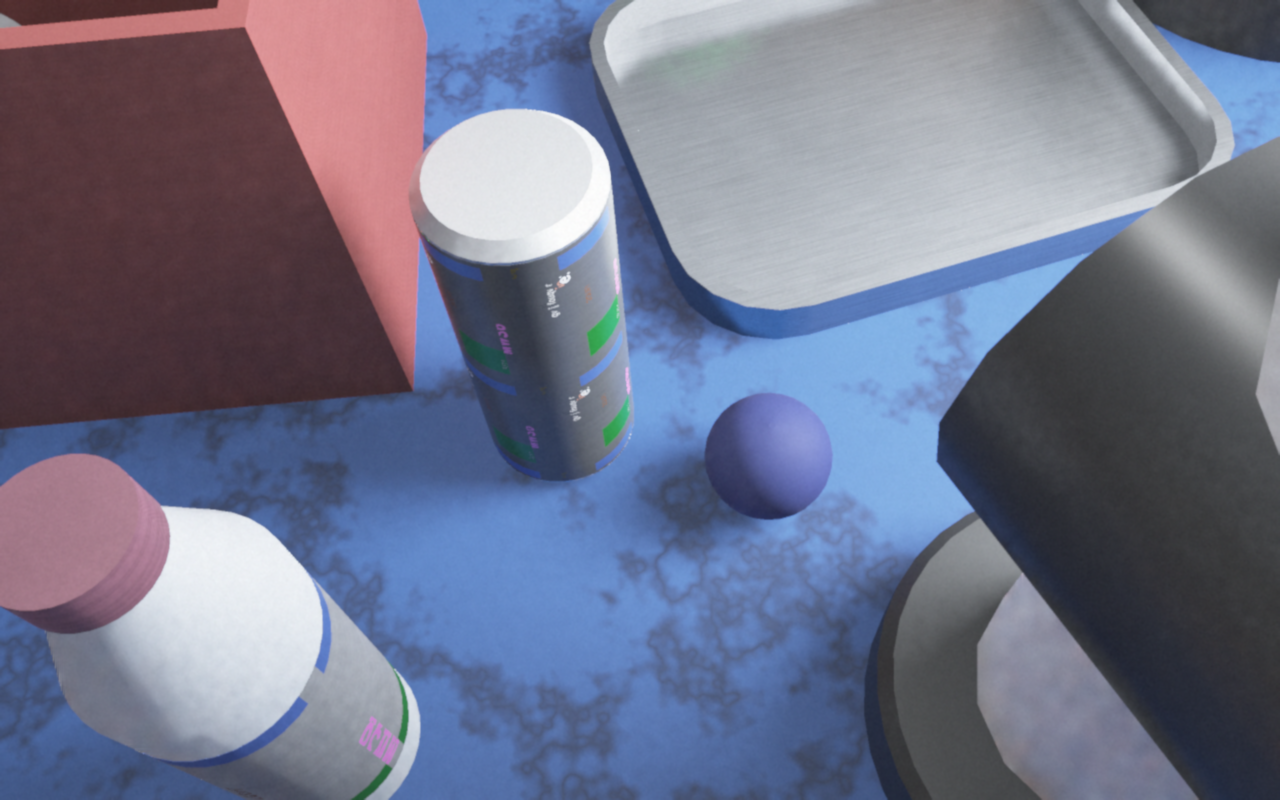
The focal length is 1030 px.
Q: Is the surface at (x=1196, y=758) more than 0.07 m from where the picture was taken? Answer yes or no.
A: yes
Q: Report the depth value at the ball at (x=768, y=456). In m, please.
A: Approximately 0.325 m.
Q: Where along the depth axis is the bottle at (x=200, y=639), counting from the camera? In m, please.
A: 0.204 m or so.
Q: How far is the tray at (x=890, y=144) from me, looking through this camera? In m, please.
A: About 0.439 m.
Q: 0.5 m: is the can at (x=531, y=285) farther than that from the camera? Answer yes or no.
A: no
